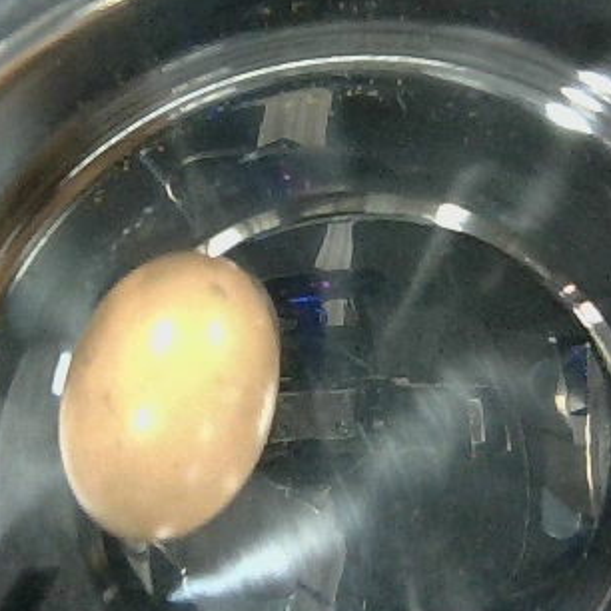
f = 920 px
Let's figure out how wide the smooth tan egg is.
1.7 inches
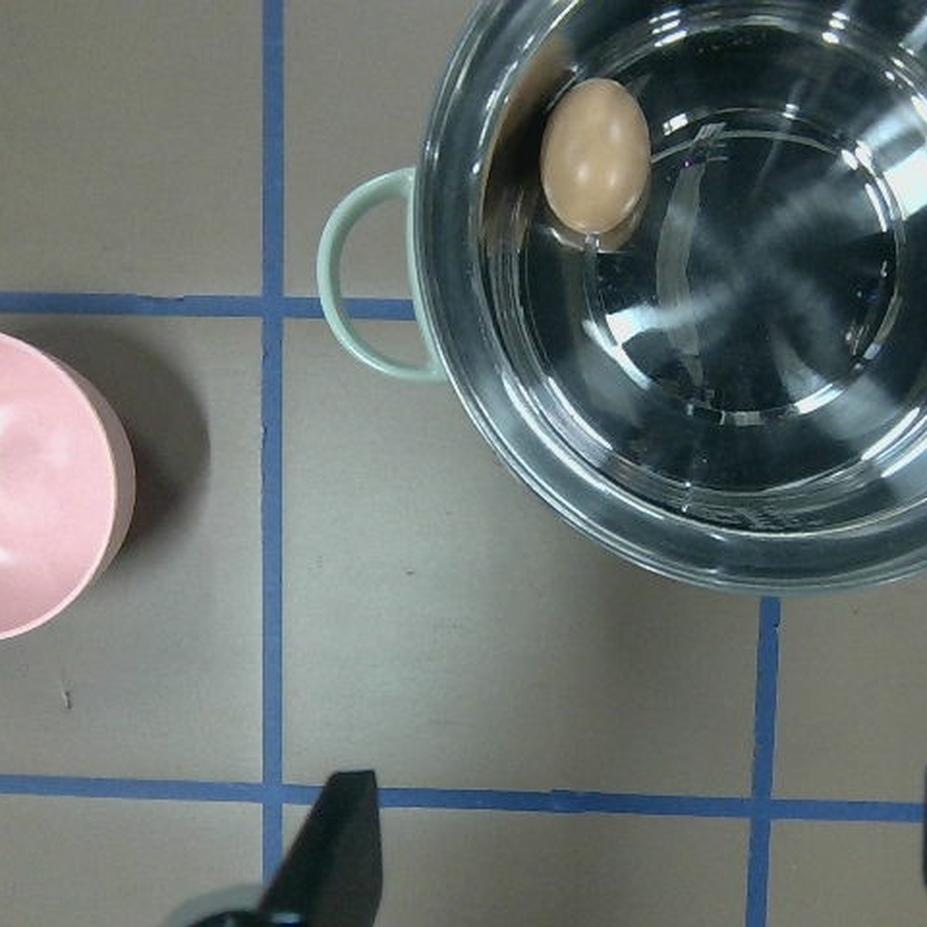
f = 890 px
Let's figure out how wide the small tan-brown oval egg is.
1.6 inches
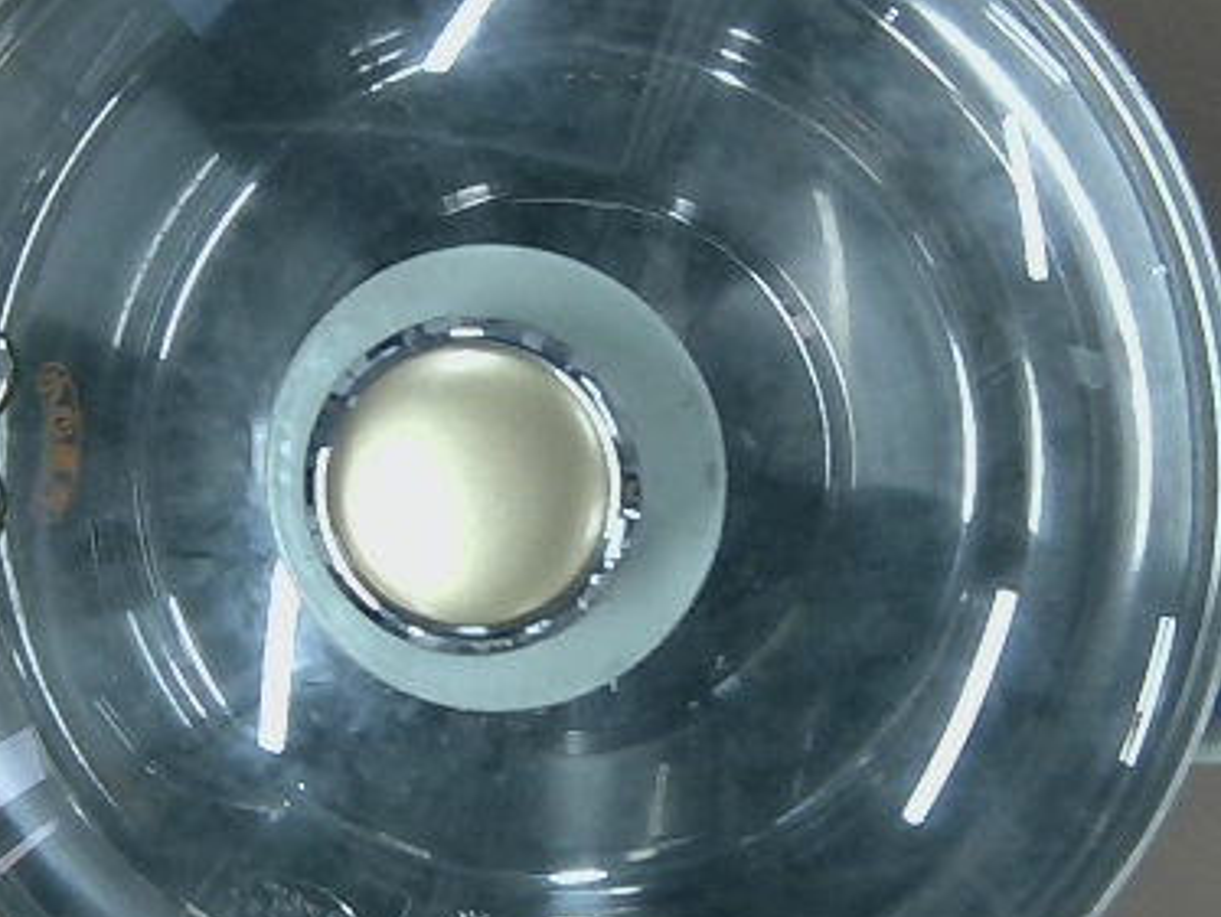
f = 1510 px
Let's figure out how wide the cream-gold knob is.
1.5 inches
